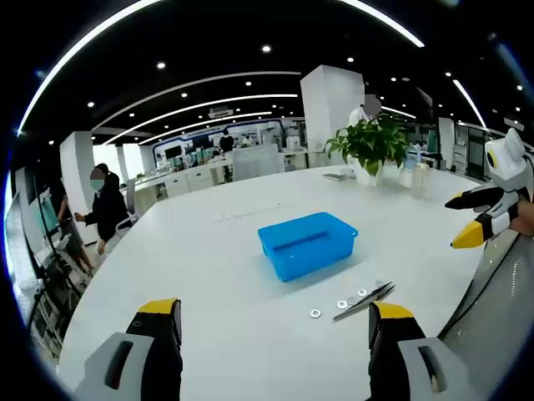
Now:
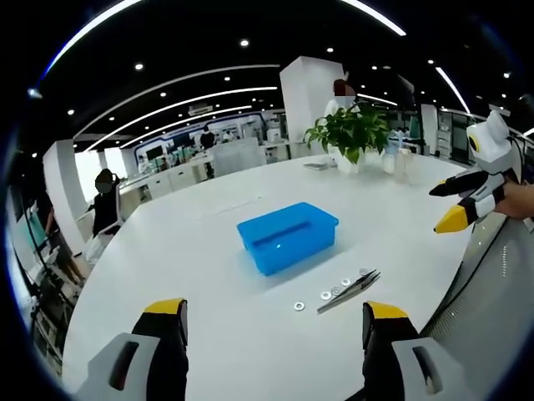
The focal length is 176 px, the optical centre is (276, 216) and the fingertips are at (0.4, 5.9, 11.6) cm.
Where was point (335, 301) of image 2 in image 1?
[351, 310]
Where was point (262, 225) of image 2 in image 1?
[282, 231]
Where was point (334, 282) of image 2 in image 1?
[350, 292]
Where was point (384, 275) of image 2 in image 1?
[398, 287]
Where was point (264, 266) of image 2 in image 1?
[282, 272]
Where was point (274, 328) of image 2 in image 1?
[290, 334]
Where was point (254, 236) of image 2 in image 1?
[275, 242]
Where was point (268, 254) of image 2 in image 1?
[286, 260]
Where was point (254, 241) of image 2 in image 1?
[274, 246]
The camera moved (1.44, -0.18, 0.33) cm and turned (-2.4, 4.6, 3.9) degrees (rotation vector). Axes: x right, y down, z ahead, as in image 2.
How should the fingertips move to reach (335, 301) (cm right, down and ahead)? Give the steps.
Same point in image 1: (351, 310)
Lens distortion: too large to triangulate
Estimated depth ~ 22.5 cm
Right of the camera ~ 8.6 cm
Down from the camera ~ 12.3 cm
From the fingertips = (right, down, depth) - fingertips = (8.6, 12.3, 22.5) - (0.4, 5.9, 11.6) = (8.2, 6.4, 10.9) cm
Would the fingertips close on that exact spot? no
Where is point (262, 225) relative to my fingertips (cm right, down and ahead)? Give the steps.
Same point in image 1: (282, 231)
Lens distortion: small
Without the rotation = (282, 231) rotated by (2.4, -4.6, -3.9) degrees = (269, 224)
Disparity in x = 269 - 262 = 7 px, too small to triangulate
Estimated depth ~ 37.8 cm
Right of the camera = (x - centre x) * depth / focal length = (262 - 276) * 37.8 / 176 = -3.0 cm
Down from the camera = (y - centre y) * depth / focal length = (225 - 216) * 37.8 / 176 = 1.9 cm
From the fingertips = (right, down, depth) - fingertips = (-3.0, 1.9, 37.8) - (0.4, 5.9, 11.6) = (-3.4, -4.0, 26.2) cm
Would the fingertips close on that exact spot? no
